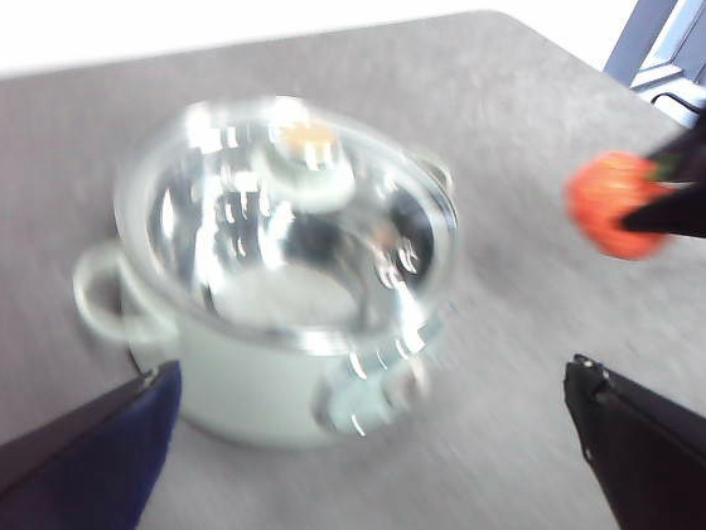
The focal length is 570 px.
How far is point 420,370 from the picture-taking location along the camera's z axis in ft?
1.254

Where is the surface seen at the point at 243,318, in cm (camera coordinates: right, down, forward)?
(-9.4, 4.6, 49.6)

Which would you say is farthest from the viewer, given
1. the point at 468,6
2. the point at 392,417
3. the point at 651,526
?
the point at 468,6

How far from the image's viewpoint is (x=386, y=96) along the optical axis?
32.10 inches

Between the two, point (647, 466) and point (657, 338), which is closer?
point (647, 466)

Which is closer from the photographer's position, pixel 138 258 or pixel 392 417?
pixel 138 258

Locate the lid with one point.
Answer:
(285,222)

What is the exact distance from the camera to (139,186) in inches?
15.66

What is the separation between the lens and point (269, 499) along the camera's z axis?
1.334 ft

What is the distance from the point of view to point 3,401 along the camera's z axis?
1.388ft

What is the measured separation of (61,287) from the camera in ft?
1.640

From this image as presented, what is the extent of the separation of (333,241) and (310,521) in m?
0.229

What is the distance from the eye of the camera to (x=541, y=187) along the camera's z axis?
2.383 feet

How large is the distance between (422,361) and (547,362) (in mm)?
203

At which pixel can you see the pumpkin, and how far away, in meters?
(607, 203), 0.413 meters

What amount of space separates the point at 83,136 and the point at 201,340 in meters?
0.400

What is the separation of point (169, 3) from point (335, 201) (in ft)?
1.771

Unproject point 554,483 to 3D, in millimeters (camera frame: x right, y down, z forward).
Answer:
(158, 172, 448)

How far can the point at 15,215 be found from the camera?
21.49 inches

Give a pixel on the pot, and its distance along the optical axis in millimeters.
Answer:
(267, 337), 330 millimeters
